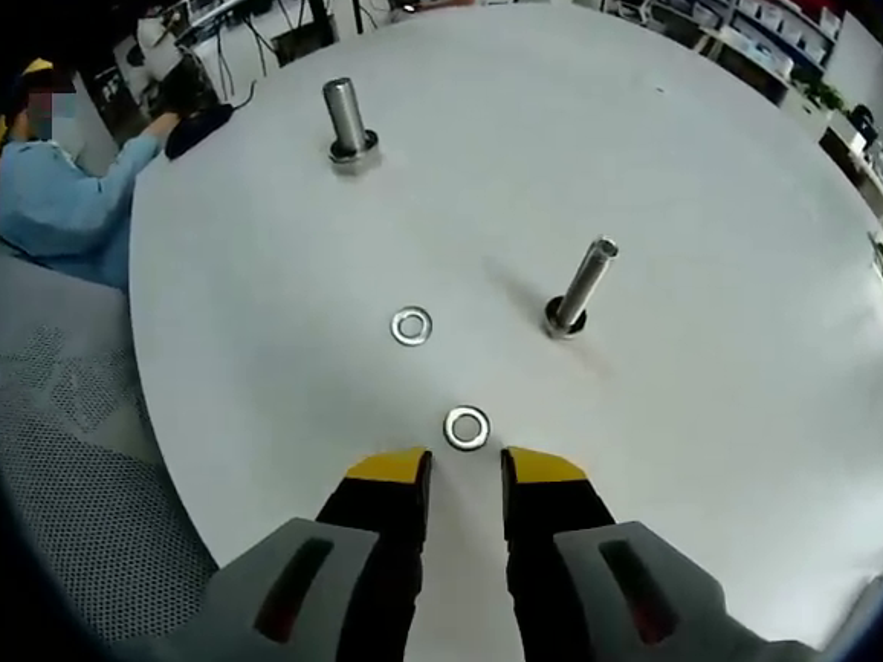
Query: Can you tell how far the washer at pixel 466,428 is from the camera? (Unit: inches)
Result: roughly 5 in
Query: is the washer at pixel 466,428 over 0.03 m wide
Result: nope
